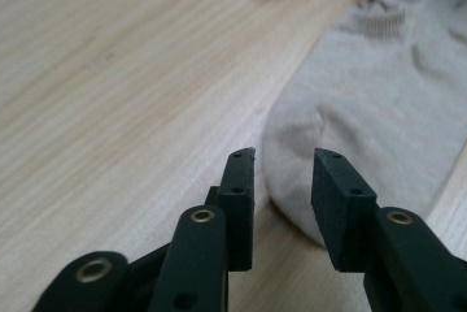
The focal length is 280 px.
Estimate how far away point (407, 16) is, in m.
0.155
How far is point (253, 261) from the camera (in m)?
0.110
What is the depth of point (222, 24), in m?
0.169
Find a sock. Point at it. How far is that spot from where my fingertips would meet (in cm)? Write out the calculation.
Where the fingertips would meet: at (281, 174), depth ≈ 11.4 cm
Sock: at (385, 95), depth ≈ 13.8 cm
Forward = object depth - fingertip depth = 13.8 - 11.4 = 2.4 cm
Right of the fingertips ≈ 5.4 cm
Down from the fingertips ≈ -3.7 cm
Total distance = sqrt(forward^2 + right^2 + down^2) = sqrt(2.4^2 + 5.4^2 + (-3.7)^2) = 7.0 cm
